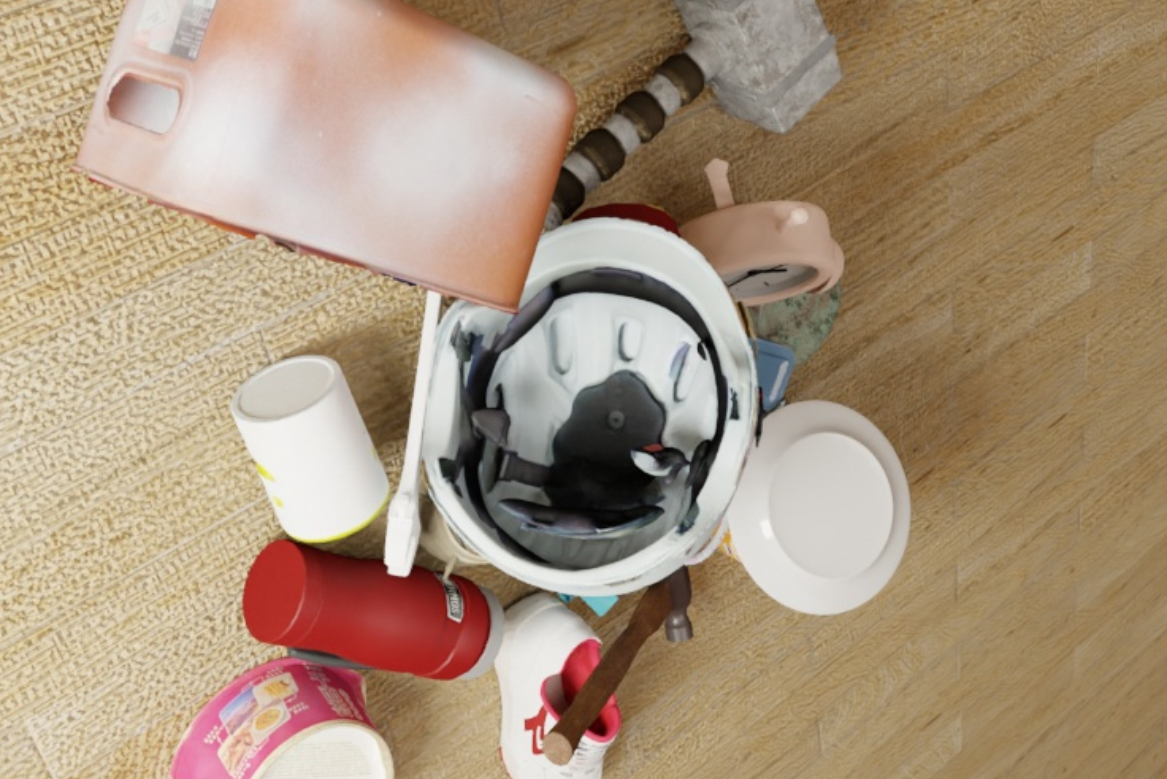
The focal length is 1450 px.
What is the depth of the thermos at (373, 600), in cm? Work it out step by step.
Opposite edges: (244, 585), (500, 638)
Actual span parallel to the image plane ≈ 20.1 cm
Span in the image = √((500 - 244)² + (638 - 585)²) = 261 px
Depth = focal length × actual span / span in the image = 1450 × 20.1 / 261 = 111.7 cm
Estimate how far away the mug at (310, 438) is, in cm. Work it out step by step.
Opposite edges: (273, 364), (348, 537)
Actual span parallel to the image plane ≈ 13.2 cm
Span in the image = √((348 - 273)² + (537 - 364)²) = 189 px
Depth = focal length × actual span / span in the image = 1450 × 13.2 / 189 = 101.3 cm
